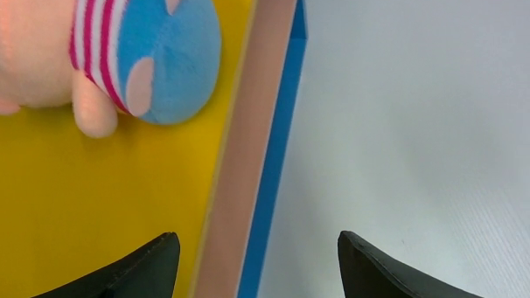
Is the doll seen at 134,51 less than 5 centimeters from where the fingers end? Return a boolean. False
